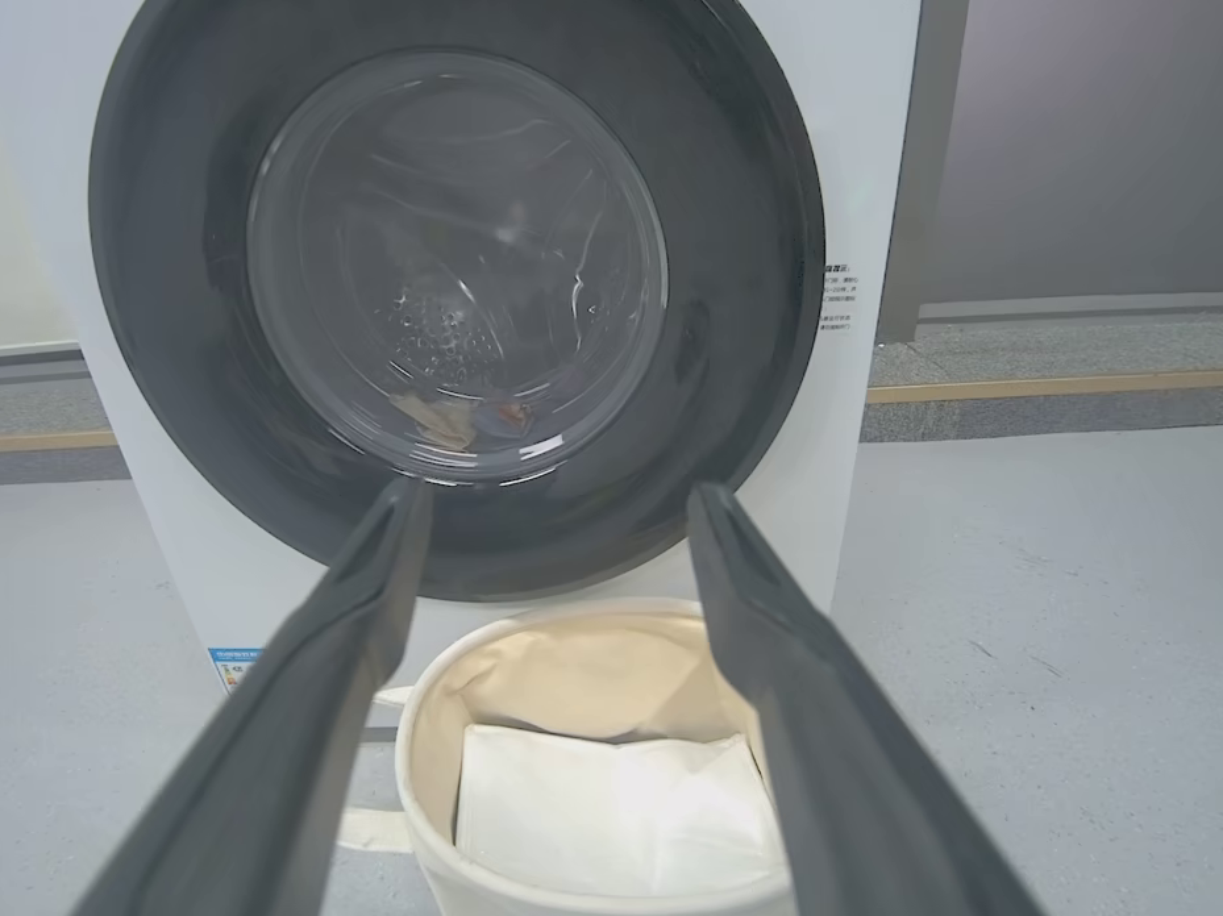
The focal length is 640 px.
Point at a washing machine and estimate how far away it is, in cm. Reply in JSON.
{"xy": [462, 209], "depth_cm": 46.5}
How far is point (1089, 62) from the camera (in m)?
1.19
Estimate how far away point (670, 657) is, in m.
0.57
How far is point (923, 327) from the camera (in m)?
1.41
